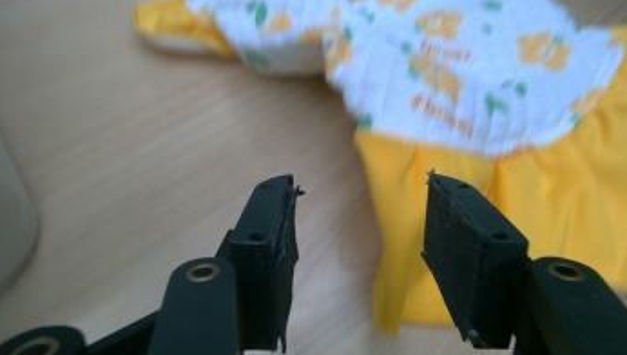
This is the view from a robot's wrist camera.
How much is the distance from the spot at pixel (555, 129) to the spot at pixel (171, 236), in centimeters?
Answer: 19.2 cm
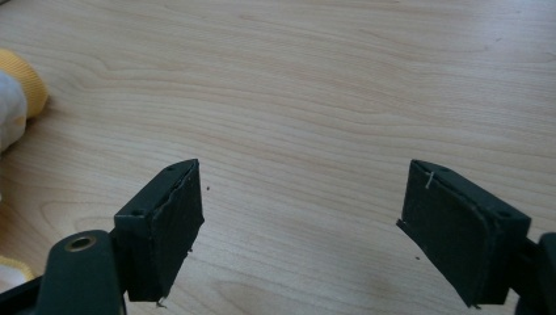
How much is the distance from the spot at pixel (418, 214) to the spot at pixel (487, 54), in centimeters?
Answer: 18.7 cm
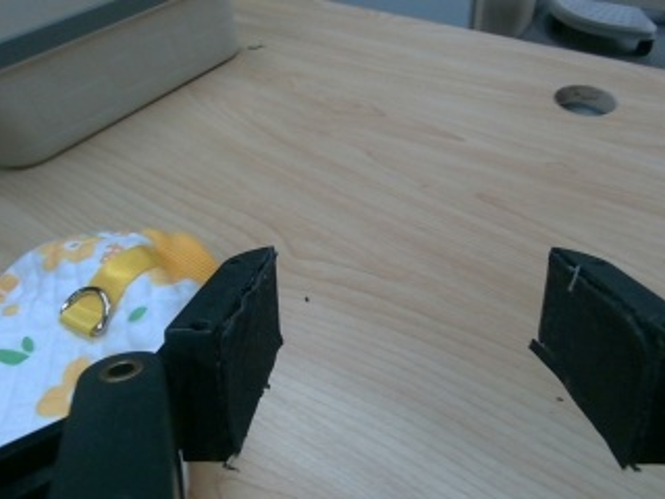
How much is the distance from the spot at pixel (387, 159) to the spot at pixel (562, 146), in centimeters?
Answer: 12.9 cm
